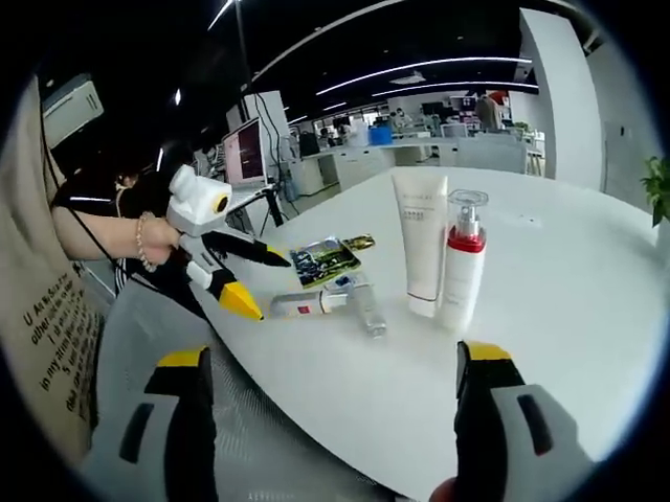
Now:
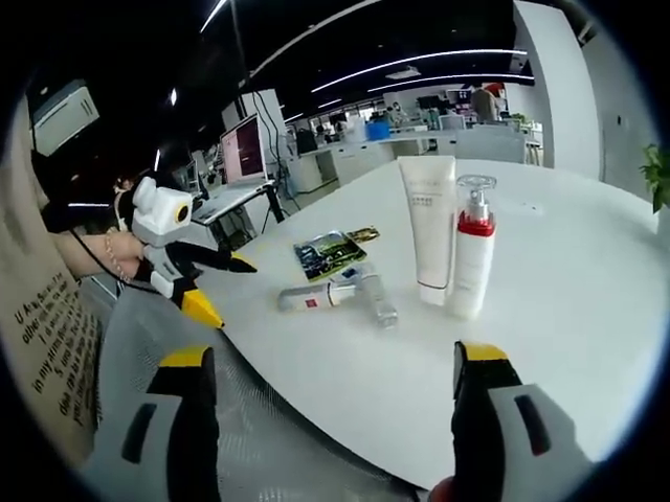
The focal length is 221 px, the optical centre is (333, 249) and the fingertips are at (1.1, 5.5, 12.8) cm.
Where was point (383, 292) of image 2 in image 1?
[373, 302]
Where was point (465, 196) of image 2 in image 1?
[456, 211]
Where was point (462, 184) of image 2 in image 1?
[452, 201]
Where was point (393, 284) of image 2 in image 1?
[384, 295]
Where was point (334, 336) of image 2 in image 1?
[325, 343]
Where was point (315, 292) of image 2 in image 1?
[308, 299]
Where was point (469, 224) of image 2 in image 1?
[459, 240]
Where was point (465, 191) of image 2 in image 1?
[456, 207]
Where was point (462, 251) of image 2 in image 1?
[451, 266]
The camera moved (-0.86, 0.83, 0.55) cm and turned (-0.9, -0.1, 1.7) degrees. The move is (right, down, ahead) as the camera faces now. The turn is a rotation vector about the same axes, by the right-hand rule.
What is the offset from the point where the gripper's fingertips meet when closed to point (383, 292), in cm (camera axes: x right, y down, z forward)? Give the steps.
Same point in image 1: (373, 302)
Lens distortion: small
Corrected for the turn = (373, 302) rotated by (0.9, 0.1, -1.7) degrees = (375, 297)
Disparity in x = 375 − 383 = -8 px, too small to triangulate
Depth by eye ≈ 27.8 cm
Right of the camera ≈ 6.5 cm
Down from the camera ≈ 5.5 cm
Offset = (right, down, depth) − fingertips = (6.5, 5.5, 27.8) − (1.1, 5.5, 12.8) = (5.4, 0.0, 15.0) cm
Between the fingers? no
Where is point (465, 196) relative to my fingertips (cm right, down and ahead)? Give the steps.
Same point in image 1: (456, 211)
Lens distortion: too large to triangulate
Depth by eye ≈ 17.1 cm
Right of the camera ≈ 12.0 cm
Down from the camera ≈ -4.9 cm
Offset = (right, down, depth) − fingertips = (12.0, -4.9, 17.1) − (1.1, 5.5, 12.8) = (10.9, -10.4, 4.3) cm
Between the fingers? no
